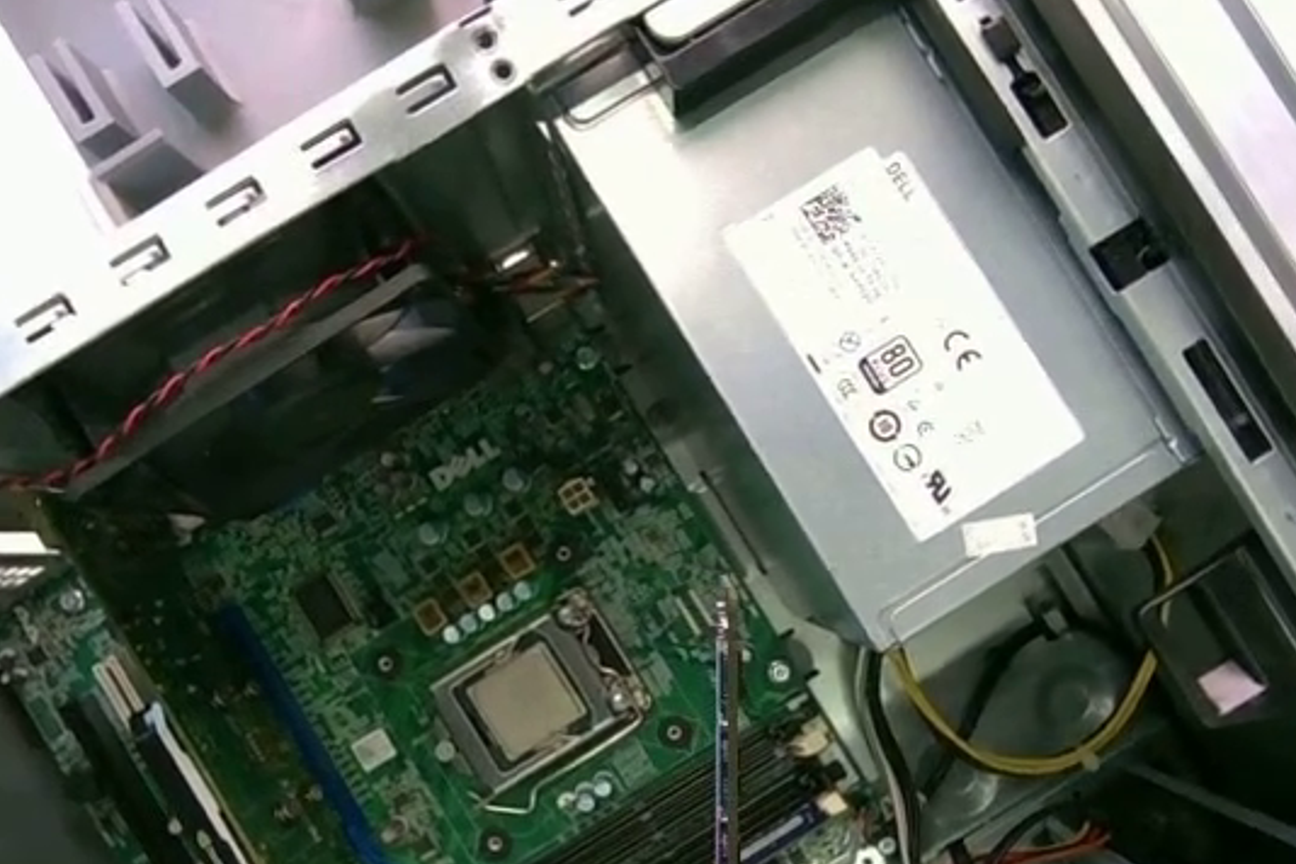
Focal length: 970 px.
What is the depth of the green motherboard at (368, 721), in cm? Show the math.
Physical span ~ 23.2 cm
Opposite edges: (99, 817), (712, 600)
Apparent span = sqrt((712 - 99)**2 + (817 - 600)**2) = 650 px
Depth = focal length * physical span / apparent span = 970 * 23.2 / 650 = 34.6 cm
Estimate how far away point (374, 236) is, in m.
0.208
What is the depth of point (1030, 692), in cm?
35.3
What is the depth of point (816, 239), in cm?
20.6
